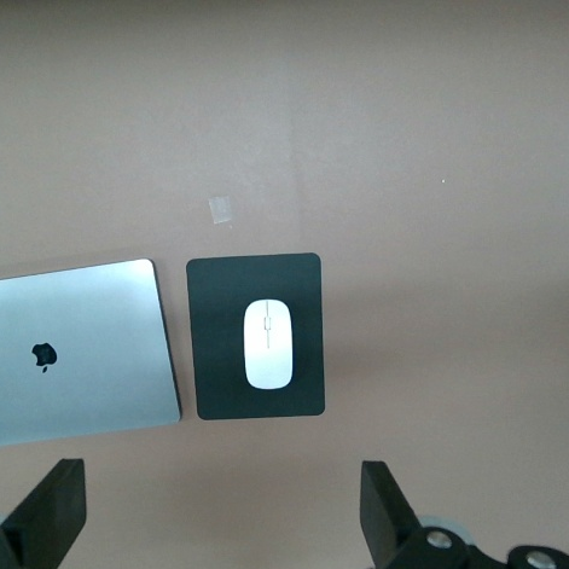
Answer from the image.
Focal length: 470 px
**My fingers vs the white mouse: how far apart, left to right, in inches? Round it.**
1 in to the right or so.

**fingertips to the white mouse, forward component along the tool axis only, in inches? Round it.**
16 in ahead.

